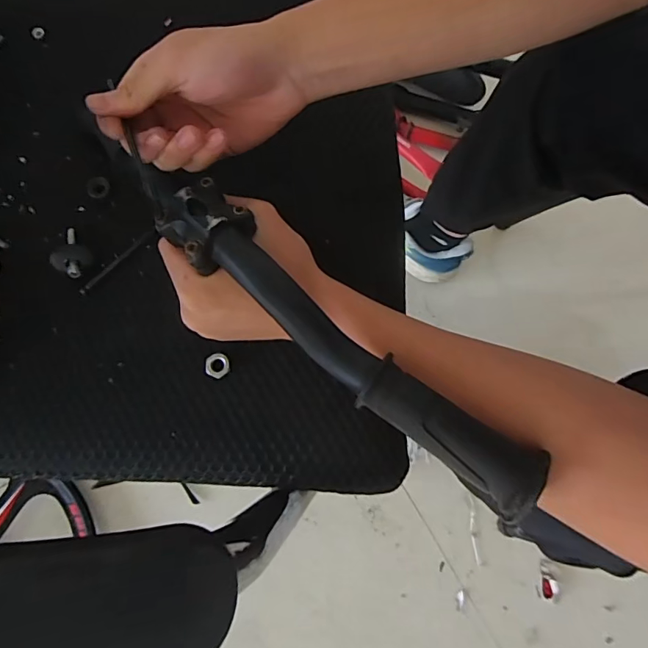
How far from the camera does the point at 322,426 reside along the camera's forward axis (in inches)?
12.69

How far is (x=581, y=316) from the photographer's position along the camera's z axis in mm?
866

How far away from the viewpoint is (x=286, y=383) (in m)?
0.326

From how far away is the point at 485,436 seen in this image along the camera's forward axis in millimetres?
226

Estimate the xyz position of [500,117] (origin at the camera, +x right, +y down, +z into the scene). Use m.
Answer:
(0.163, -0.193, 0.422)

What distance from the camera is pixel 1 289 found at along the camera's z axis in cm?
32.5

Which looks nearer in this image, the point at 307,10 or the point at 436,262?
the point at 307,10

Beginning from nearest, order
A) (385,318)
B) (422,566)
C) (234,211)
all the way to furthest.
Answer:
(234,211) → (385,318) → (422,566)

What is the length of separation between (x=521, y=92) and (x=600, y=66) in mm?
61

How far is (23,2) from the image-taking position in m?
0.371

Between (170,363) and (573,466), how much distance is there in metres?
0.245

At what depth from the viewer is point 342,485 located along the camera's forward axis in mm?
329

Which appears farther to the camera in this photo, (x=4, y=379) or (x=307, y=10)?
(x=4, y=379)

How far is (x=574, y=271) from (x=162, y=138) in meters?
0.832

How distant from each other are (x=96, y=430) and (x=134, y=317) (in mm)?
81

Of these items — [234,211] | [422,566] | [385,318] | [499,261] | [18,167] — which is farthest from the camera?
[499,261]

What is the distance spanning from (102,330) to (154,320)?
0.127 ft

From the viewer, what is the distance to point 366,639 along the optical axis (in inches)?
29.00

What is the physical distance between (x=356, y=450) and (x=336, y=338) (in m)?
0.115

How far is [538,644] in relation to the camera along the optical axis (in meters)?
0.752

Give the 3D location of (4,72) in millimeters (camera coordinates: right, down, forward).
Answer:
(-284, -223, 356)

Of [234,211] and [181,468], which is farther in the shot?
[181,468]

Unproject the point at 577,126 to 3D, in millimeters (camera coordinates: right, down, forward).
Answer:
(225, -179, 413)
